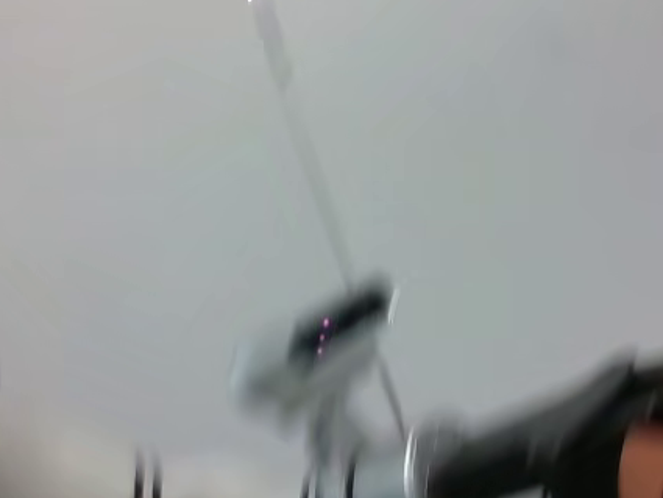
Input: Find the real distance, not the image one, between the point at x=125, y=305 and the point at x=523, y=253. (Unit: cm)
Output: 33 centimetres.
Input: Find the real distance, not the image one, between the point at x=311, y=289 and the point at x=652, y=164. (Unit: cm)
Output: 31 centimetres.
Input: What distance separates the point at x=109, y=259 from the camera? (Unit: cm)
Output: 78 centimetres.
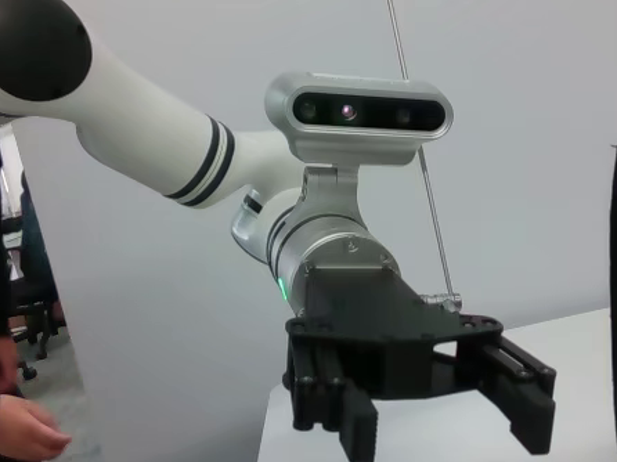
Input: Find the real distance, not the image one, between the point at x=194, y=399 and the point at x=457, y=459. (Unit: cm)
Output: 34 centimetres.
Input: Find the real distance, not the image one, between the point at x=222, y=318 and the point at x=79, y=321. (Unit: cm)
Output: 14 centimetres.
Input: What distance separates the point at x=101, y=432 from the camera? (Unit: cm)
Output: 85 centimetres.
